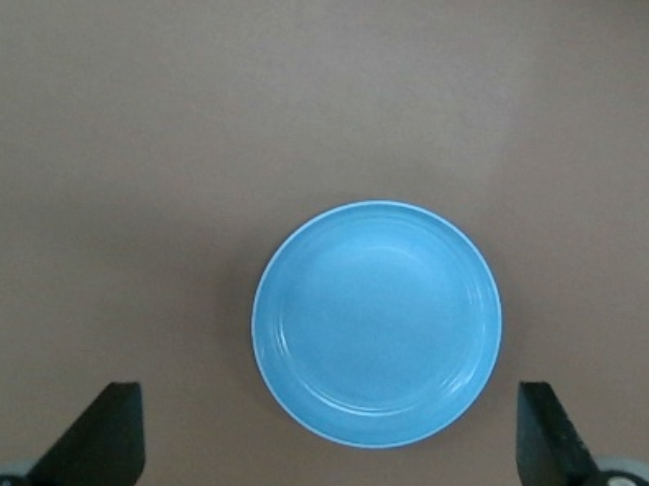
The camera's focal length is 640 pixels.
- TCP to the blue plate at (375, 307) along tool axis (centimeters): 35.0
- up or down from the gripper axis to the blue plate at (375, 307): down
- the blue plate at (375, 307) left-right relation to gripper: right
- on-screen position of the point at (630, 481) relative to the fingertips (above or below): below
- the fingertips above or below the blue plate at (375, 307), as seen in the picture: below
